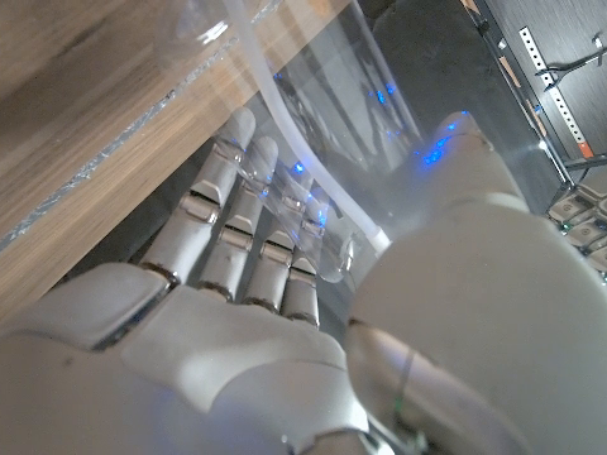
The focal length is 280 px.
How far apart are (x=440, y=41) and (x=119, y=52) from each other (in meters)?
0.883

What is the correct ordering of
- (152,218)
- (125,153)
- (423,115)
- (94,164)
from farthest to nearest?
(423,115) → (152,218) → (125,153) → (94,164)

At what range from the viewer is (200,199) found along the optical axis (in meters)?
0.103

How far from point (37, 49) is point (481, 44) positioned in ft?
3.486

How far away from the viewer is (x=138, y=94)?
200 mm

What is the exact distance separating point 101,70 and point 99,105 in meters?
0.029

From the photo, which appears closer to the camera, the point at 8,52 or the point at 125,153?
the point at 8,52

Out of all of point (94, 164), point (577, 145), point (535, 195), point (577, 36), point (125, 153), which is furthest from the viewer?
point (577, 145)

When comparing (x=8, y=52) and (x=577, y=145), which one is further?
(x=577, y=145)

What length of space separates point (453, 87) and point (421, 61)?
11.9 centimetres

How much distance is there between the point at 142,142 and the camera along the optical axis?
269mm

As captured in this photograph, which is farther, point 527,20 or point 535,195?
point 527,20

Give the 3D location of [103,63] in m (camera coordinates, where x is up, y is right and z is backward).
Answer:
(0.082, -0.109, -0.148)

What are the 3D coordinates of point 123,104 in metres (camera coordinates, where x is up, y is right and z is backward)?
(0.081, -0.129, -0.194)

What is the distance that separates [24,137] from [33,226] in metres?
0.121

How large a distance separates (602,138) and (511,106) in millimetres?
1658

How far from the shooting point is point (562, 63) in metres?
1.885

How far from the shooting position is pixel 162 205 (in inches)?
18.53

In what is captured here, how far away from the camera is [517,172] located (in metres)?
0.919

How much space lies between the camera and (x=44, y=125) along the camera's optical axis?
0.145 metres

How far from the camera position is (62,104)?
145mm

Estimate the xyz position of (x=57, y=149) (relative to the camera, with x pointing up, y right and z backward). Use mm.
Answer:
(46, -157, -169)

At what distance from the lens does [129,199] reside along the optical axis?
387 millimetres
